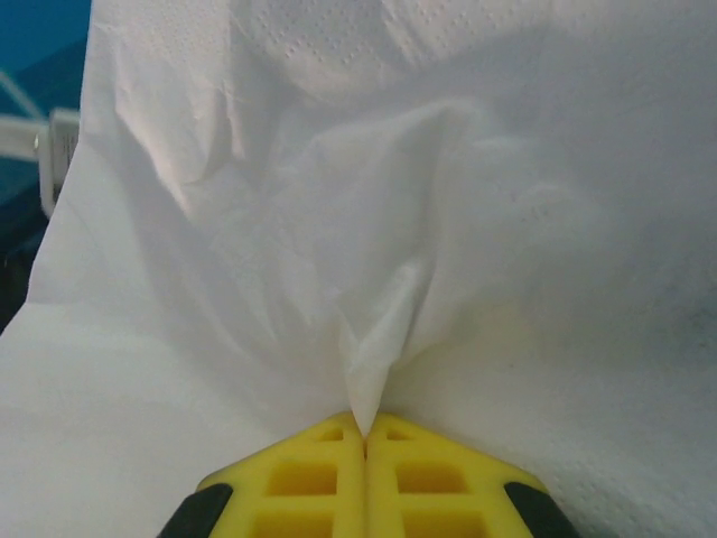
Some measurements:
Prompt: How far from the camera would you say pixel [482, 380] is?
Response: 8.0 cm

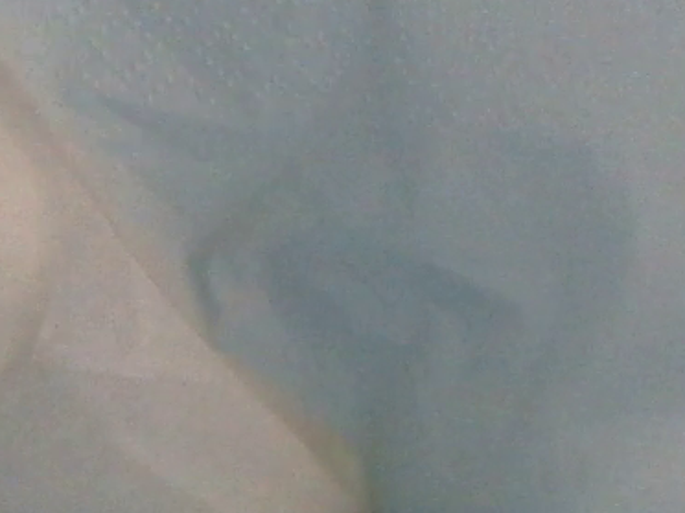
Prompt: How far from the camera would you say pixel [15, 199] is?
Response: 15.1 cm

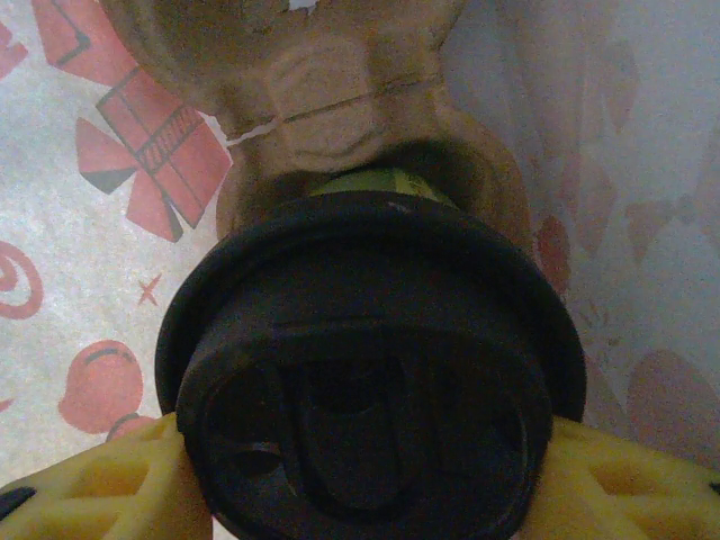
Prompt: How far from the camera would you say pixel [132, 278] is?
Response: 13.1 cm

